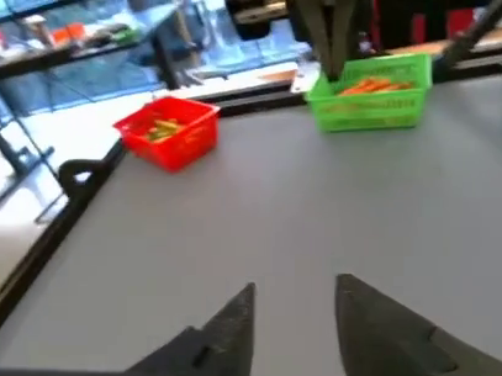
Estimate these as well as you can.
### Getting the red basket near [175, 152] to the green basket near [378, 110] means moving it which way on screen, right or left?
right

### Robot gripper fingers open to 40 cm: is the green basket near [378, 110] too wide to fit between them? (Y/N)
N

